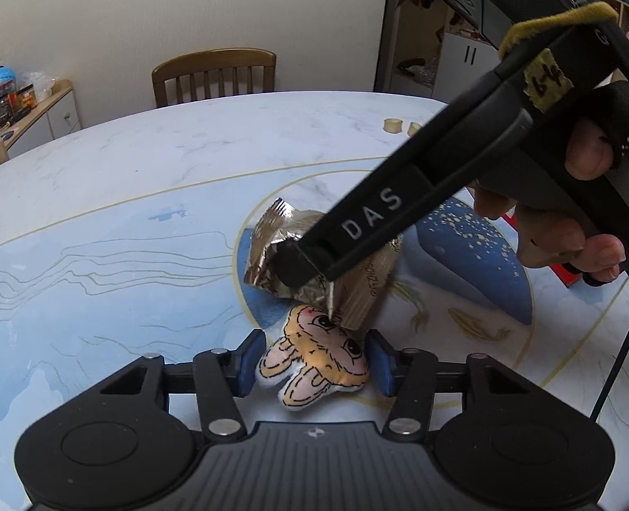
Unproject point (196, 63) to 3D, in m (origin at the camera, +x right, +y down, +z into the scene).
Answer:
(-0.394, -0.647, 0.831)

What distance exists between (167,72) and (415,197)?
1052 mm

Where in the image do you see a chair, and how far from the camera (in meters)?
(214, 60), 0.855 meters

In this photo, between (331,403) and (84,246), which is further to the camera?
(84,246)

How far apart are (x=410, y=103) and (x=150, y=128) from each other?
18.82 inches

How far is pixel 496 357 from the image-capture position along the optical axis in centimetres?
16.4

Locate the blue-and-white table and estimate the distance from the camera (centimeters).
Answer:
(113,256), 20.1 centimeters

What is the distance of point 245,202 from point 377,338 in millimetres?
179

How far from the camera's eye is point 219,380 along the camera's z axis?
0.081 metres

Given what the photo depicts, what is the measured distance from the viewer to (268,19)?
2.862 feet

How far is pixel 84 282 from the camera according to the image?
18.1cm

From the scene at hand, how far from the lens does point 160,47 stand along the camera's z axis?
781 millimetres

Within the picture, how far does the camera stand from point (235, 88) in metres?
0.974

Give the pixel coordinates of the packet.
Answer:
[273, 234]

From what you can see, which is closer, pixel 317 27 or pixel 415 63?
pixel 317 27

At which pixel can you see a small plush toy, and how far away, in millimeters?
[319, 349], 130 millimeters

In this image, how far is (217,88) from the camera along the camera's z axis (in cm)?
96.4

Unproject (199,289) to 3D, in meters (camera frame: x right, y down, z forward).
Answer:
(-0.074, 0.021, 0.188)

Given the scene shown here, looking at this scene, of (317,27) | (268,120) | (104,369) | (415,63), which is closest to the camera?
(104,369)

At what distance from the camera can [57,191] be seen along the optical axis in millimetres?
266

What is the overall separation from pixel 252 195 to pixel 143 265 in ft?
0.374
